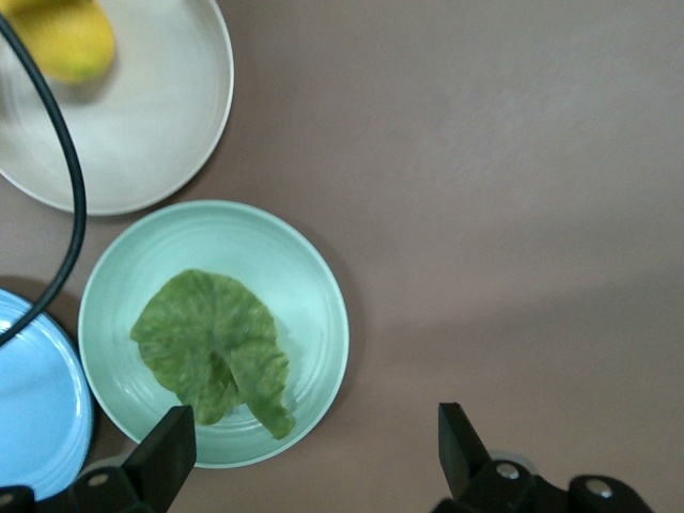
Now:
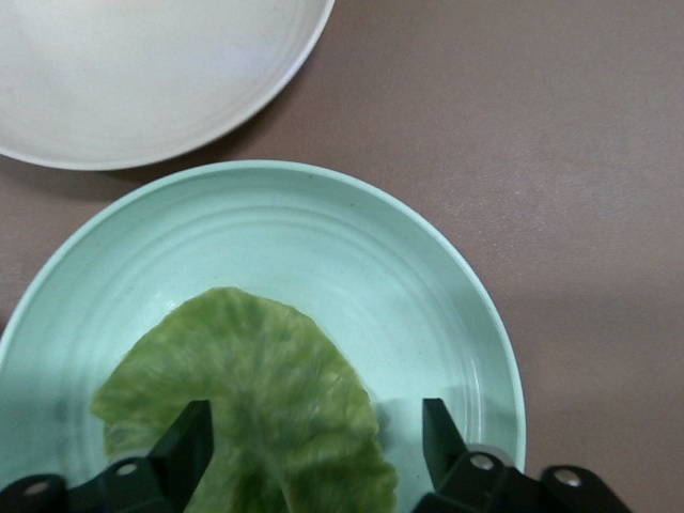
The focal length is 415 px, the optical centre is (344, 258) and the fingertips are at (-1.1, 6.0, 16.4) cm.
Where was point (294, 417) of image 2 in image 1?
[235, 332]
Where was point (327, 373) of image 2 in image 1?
[252, 309]
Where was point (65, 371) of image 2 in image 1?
[114, 319]
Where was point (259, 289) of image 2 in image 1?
[210, 266]
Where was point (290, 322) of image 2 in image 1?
[227, 284]
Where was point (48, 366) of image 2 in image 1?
[105, 317]
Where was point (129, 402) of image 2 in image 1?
[149, 331]
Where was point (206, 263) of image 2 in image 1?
[180, 255]
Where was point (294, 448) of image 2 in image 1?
[234, 347]
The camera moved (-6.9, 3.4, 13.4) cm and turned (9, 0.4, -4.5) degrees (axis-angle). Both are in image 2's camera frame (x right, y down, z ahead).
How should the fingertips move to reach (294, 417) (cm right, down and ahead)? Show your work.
In image 1: (235, 332)
Lens distortion: small
Without the rotation = (235, 332) rotated by (-9, -0.4, 4.5) degrees = (219, 392)
Parallax in x = 219 - 294 = -75 px
Pixels from centre = 219 - 344 = -125 px
Depth = (focal length × move right - pixels from centre × move ahead) / parallax = (415 × (-6.9) - (-125) × 13.4) / (-75) = (-2863.5 - (-1675)) / (-75) = -1188.5 / (-75) = 15.8 cm
Right of the camera = (x - centre x) × depth / focal length = (294 - 344) × 15.8 / 415 = -1.9 cm
Down from the camera = (y - centre y) × depth / focal length = (417 - 258) × 15.8 / 415 = 6.1 cm
From the fingertips = (right, down, depth) - fingertips = (-1.9, 6.1, 15.8) - (-1.1, 6.0, 16.4) = (-0.8, 0.1, -0.6) cm
Would the fingertips close on that exact spot? yes
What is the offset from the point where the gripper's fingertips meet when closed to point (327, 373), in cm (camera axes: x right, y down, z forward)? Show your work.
In image 1: (252, 309)
Lens distortion: small
Without the rotation = (252, 309) rotated by (-9, -0.4, 4.5) degrees = (240, 369)
Parallax in x = 240 - 327 = -87 px
Pixels from centre = 240 - 344 = -104 px
Depth = (focal length × move right - pixels from centre × move ahead) / parallax = (415 × (-6.9) - (-104) × 13.4) / (-87) = (-2863.5 - (-1393.6)) / (-87) = -1469.9 / (-87) = 16.9 cm
Right of the camera = (x - centre x) × depth / focal length = (327 - 344) × 16.9 / 415 = -0.7 cm
Down from the camera = (y - centre y) × depth / focal length = (373 - 258) × 16.9 / 415 = 4.7 cm
From the fingertips = (right, down, depth) - fingertips = (-0.7, 4.7, 16.9) - (-1.1, 6.0, 16.4) = (0.4, -1.3, 0.5) cm
Would the fingertips close on that exact spot? maybe
